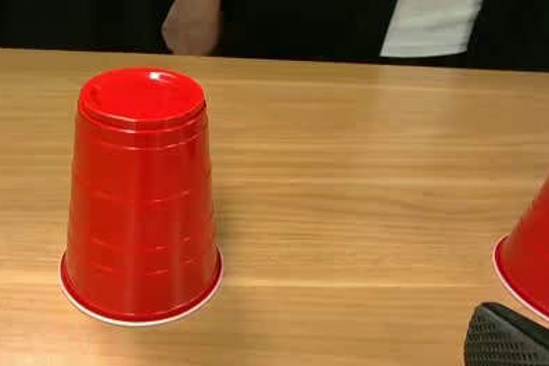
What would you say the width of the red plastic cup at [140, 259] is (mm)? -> 71
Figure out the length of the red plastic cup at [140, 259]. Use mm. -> 135
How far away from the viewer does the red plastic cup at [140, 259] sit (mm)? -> 274
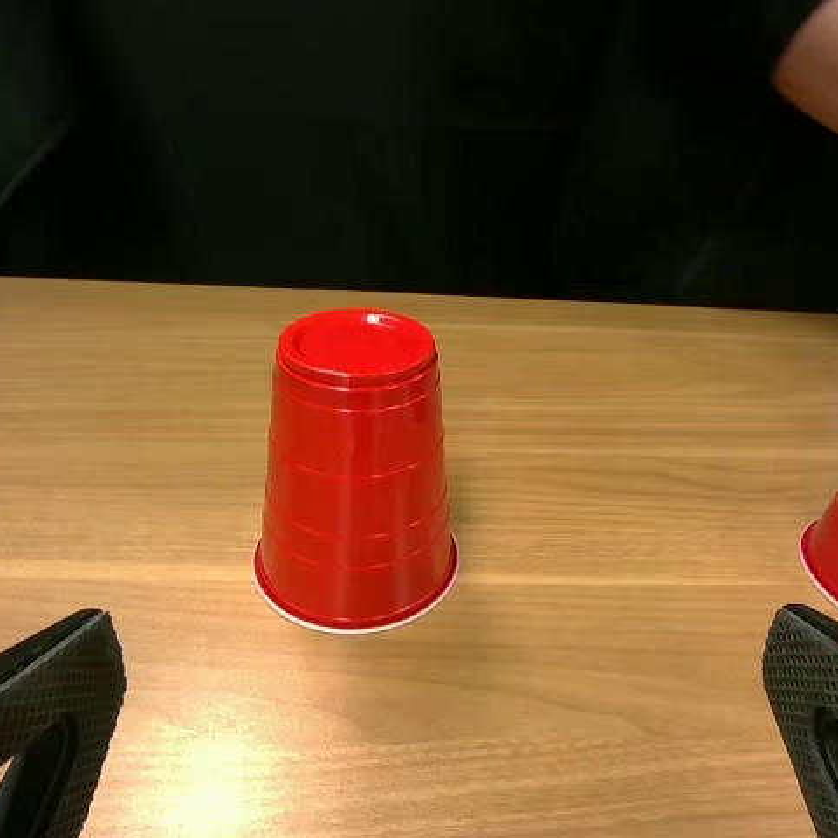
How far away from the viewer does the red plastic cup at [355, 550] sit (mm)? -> 274
